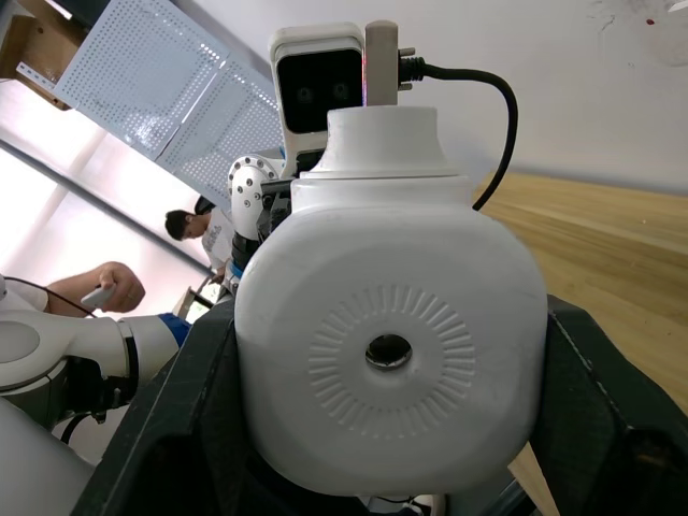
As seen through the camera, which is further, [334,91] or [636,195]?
[636,195]

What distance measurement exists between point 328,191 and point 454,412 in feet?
0.153

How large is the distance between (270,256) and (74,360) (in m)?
0.298

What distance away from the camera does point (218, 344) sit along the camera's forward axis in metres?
0.074

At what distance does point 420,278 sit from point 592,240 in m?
0.424

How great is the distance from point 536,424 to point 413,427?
0.081ft

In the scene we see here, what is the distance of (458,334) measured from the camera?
7.5 centimetres

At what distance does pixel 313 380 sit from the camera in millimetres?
76

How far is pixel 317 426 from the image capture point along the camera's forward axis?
0.078 m

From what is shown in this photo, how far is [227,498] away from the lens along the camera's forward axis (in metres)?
0.068

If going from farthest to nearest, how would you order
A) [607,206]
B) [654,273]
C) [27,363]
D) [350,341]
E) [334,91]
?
1. [607,206]
2. [654,273]
3. [27,363]
4. [334,91]
5. [350,341]

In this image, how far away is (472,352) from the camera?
75mm

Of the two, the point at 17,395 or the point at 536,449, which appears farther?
the point at 17,395

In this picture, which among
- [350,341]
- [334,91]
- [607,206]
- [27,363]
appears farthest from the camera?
[607,206]

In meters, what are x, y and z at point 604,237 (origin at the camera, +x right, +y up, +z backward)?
(0.257, 0.020, -0.414)

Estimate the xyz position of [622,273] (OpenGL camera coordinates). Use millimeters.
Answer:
(247, -15, -372)

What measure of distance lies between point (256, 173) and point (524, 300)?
267 mm

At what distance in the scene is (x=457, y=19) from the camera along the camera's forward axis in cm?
40.7

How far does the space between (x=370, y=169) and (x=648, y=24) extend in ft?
0.931

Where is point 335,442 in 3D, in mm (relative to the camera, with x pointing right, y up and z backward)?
(-2, -34, -78)

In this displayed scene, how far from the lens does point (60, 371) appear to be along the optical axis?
29.0 cm

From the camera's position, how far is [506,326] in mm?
75

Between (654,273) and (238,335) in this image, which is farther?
(654,273)
